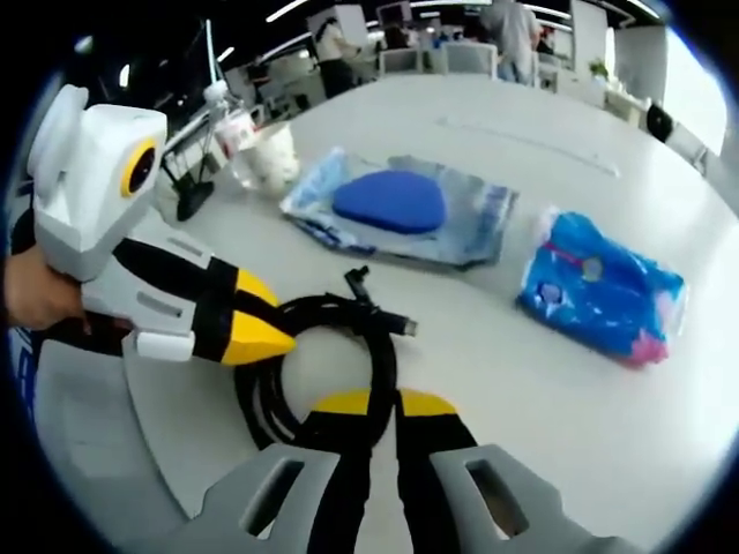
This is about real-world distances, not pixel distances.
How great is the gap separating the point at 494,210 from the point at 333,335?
14.8 centimetres

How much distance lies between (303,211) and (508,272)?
0.626 feet

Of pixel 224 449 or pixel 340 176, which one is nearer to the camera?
pixel 224 449

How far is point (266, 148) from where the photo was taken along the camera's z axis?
0.208m

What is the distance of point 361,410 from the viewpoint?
0.081m

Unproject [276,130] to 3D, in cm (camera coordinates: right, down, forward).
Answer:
(-12.9, -18.5, 24.1)

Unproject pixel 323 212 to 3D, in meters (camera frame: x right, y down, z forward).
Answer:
(-0.054, -0.064, 0.222)

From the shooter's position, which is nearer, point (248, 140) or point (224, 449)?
point (224, 449)

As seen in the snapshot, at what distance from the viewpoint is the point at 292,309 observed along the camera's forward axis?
6.12 inches

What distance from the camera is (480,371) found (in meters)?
0.124

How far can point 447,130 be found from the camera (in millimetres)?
305

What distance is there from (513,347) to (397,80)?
928mm

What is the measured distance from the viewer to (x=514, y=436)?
0.321ft

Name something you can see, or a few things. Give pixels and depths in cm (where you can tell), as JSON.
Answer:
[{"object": "coiled black cable", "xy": [300, 317]}, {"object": "paper cup", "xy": [271, 150], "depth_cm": 21.4}, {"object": "blue tissue pack", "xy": [601, 289]}]

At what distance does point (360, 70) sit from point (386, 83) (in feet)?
9.231

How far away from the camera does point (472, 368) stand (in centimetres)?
12.6

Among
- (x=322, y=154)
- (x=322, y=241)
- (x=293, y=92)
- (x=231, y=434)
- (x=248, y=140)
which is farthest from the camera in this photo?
(x=293, y=92)

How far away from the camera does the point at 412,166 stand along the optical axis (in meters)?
0.231
